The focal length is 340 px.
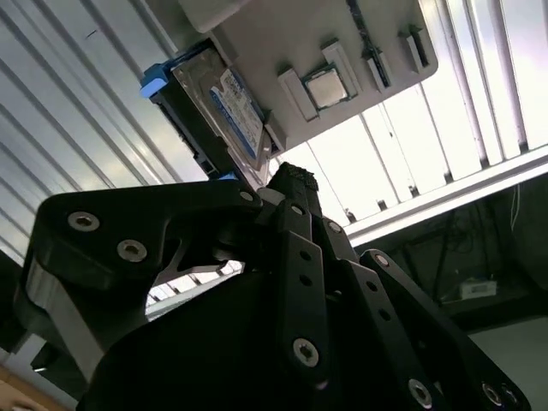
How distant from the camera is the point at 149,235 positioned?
0.258ft

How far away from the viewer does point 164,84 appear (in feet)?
0.616

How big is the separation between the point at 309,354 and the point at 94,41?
14.64 inches

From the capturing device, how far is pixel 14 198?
1.423 ft

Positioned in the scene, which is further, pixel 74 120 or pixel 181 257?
pixel 74 120

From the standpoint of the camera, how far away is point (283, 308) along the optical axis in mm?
71

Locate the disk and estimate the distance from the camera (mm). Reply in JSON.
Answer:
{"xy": [223, 107], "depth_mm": 242}

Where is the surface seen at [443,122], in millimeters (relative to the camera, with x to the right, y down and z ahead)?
(180, -86, 356)

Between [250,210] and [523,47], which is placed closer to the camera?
[250,210]

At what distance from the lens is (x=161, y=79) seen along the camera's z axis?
185 mm

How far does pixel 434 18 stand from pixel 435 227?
1230 mm

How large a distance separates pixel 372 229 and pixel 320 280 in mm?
364

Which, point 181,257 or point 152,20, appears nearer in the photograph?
point 181,257

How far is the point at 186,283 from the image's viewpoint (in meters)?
0.500

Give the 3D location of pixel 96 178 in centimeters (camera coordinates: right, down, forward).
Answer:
(-21.5, -3.1, 41.3)

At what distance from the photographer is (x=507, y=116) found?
34.9cm

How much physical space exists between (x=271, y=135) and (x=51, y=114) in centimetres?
25.0

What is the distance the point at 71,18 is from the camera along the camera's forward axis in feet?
1.049
